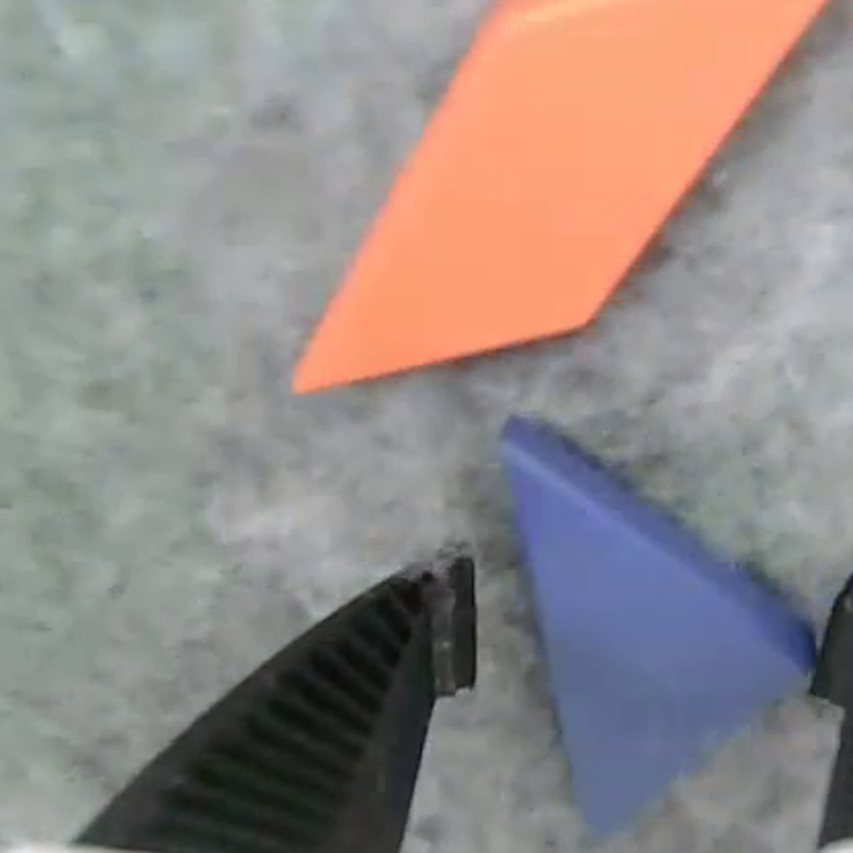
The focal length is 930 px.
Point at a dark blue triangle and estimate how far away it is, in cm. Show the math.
Pixel: (669, 646)
Endpoints: (541, 630), (757, 583)
Size in pixels = √((757 − 541)² + (630 − 583)²) = 221 px
Physical size ≈ 2.9 cm
Distance = focal length × physical size / size in pixels = 930 × 2.9 / 221 = 12.2 cm
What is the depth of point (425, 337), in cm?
10.5
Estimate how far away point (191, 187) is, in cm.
11.0
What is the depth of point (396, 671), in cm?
10.1
